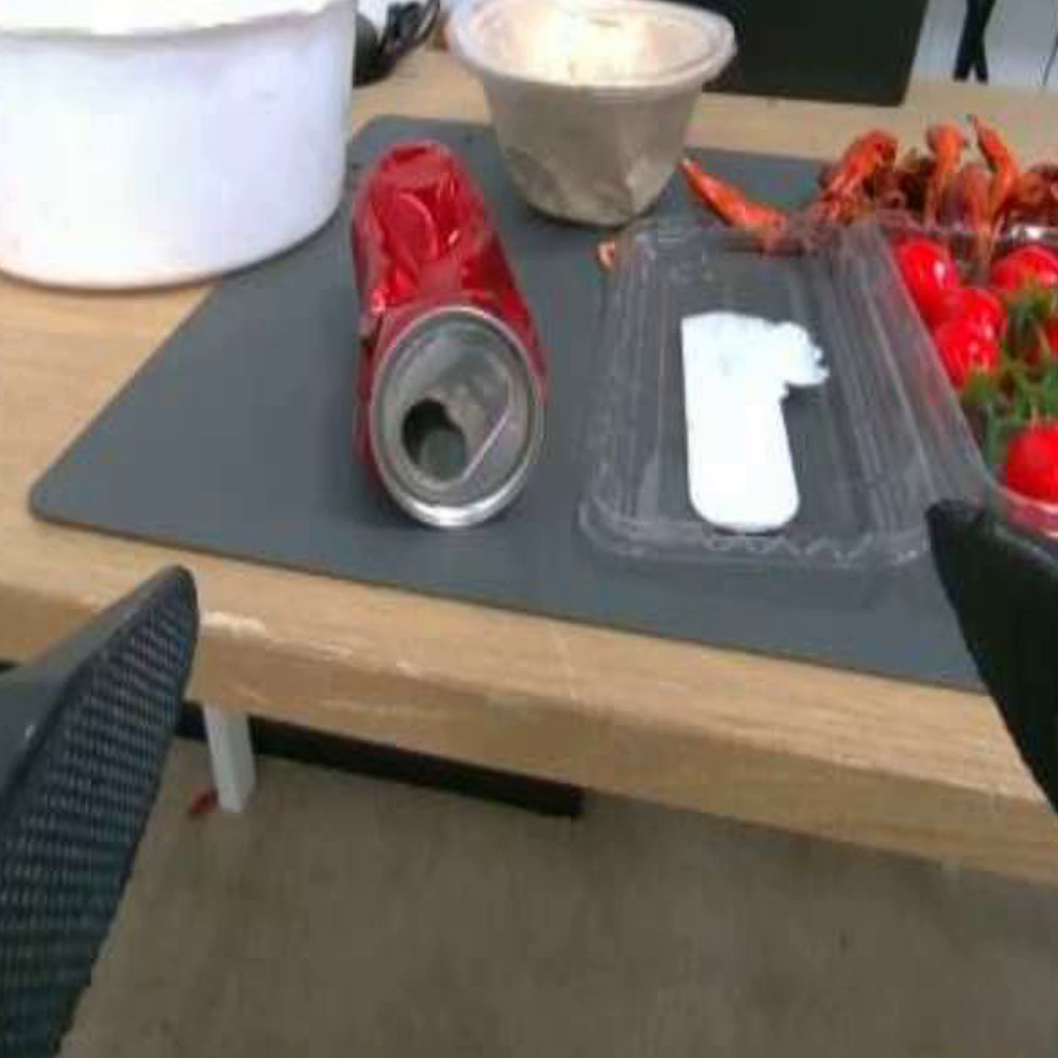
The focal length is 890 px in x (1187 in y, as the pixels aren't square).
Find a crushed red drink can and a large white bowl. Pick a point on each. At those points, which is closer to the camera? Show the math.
Crushed red drink can: pixel (449, 375), depth ≈ 26.6 cm
Large white bowl: pixel (135, 120), depth ≈ 35.9 cm
Depths: 26.6 < 35.9
Answer: crushed red drink can
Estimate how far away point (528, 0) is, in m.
0.542
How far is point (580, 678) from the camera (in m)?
0.237
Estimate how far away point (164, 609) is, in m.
0.107
